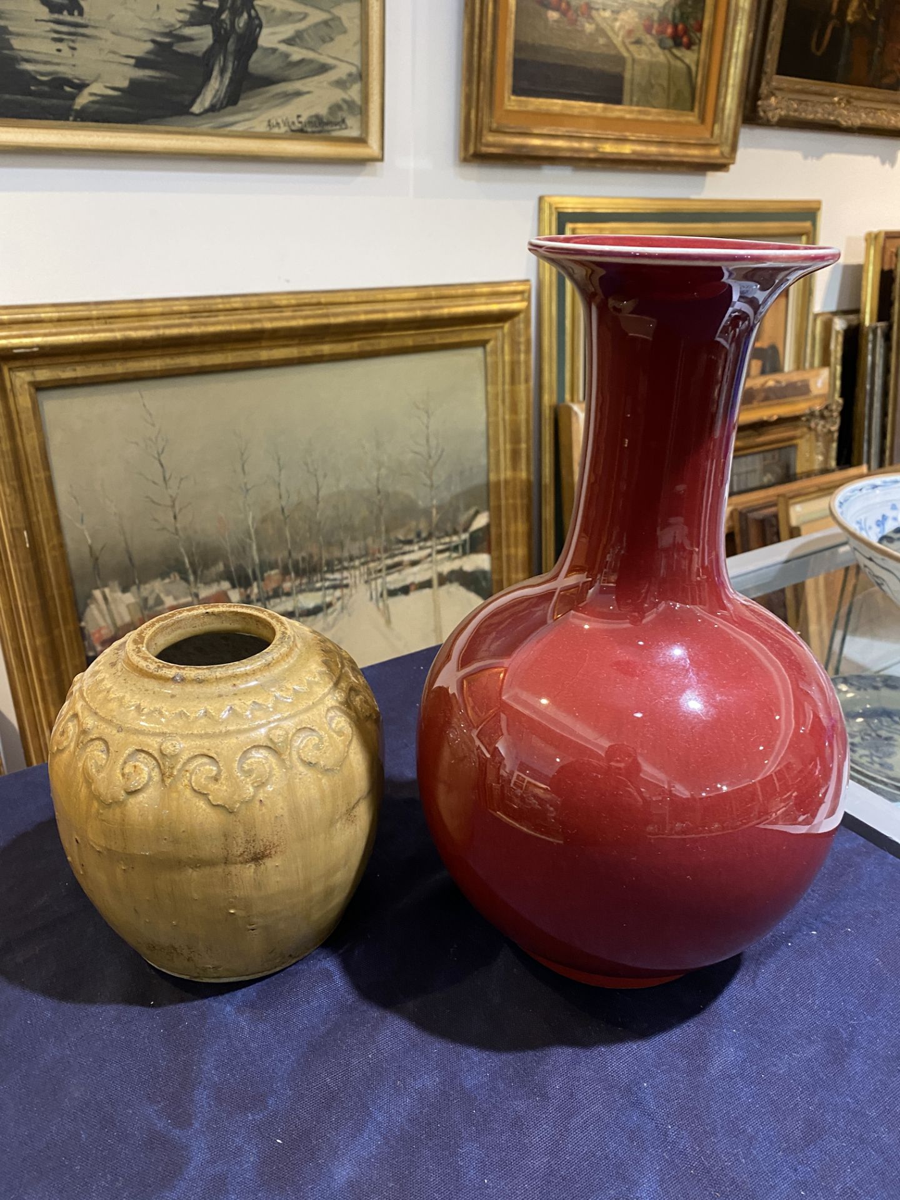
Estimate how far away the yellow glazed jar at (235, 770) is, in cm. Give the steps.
Edge pixels: (214, 604), (214, 982)
Real size ≈ 20.9 cm
Size in the image = 982 − 604 = 378 px
Focal length ≈ 840 px
Distance = focal length × real size / size in the image = 840 × 20.9 / 378 = 46.4 cm
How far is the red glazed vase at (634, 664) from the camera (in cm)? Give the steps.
Edge pixels: (634, 235), (630, 986)
Real size ≈ 39.1 cm
Size in the image = √((634 − 630)² + (986 − 235)²) = 751 px
Distance = focal length × real size / size in the image = 840 × 39.1 / 751 = 43.7 cm
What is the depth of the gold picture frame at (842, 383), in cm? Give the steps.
Edge pixels: (842, 311), (837, 465)
Real size ≈ 28.3 cm
Size in the image = √((842 − 837)² + (465 − 311)²) = 154 px
Distance = focal length × real size / size in the image = 840 × 28.3 / 154 = 154.4 cm
